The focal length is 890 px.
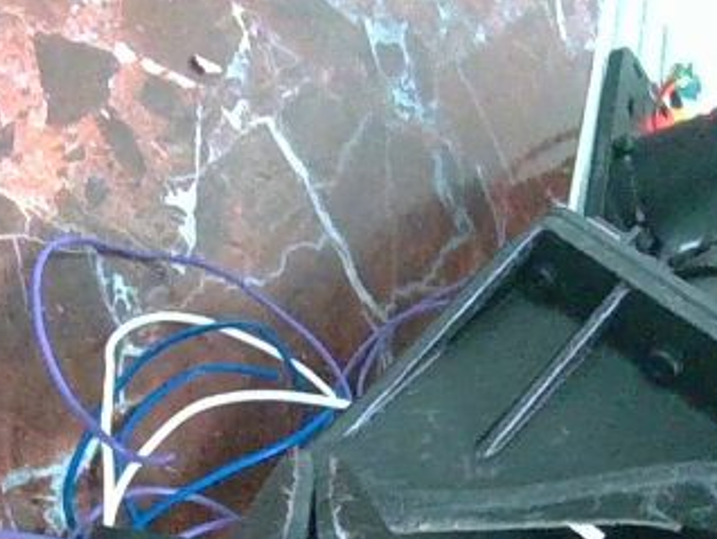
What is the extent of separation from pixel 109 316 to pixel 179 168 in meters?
0.053

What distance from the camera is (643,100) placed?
1.742ft

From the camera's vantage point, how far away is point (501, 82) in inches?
16.51

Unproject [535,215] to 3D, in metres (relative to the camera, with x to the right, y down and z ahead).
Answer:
(0.080, -0.024, 0.411)

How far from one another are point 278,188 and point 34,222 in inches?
3.51

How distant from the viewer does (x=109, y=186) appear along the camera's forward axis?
0.232 metres

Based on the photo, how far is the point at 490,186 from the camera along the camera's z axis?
386mm

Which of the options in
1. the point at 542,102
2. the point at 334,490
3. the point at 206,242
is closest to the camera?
the point at 334,490

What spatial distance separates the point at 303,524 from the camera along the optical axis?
0.107 m

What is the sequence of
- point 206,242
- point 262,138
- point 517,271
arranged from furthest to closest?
point 262,138 → point 206,242 → point 517,271

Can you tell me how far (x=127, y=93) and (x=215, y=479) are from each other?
0.108m

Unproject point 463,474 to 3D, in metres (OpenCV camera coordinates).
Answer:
(0.019, 0.037, 0.156)

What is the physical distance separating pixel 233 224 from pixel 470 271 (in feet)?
0.409

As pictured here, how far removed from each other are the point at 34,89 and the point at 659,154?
318mm

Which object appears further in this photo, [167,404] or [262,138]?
[262,138]

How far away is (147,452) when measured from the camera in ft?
0.711

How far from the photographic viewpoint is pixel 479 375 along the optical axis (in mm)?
171

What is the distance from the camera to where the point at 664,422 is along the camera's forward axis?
0.171 metres

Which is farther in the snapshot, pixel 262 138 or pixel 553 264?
pixel 262 138

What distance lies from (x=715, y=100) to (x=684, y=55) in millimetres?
47

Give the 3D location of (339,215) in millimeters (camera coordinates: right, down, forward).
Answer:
(-7, -18, 301)

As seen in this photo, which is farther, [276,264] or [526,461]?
[276,264]

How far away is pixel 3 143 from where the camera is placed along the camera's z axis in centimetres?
21.1
